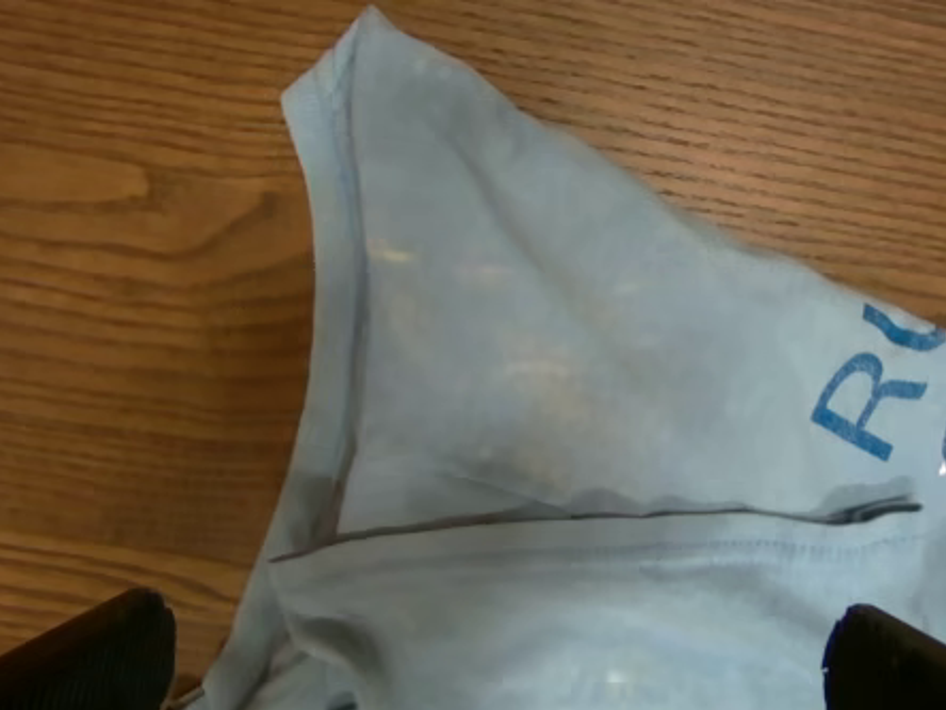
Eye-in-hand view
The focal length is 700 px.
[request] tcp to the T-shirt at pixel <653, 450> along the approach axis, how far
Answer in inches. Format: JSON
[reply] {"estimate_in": 4.5}
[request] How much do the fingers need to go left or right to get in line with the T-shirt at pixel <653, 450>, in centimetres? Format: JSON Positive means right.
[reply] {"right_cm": 4.6}
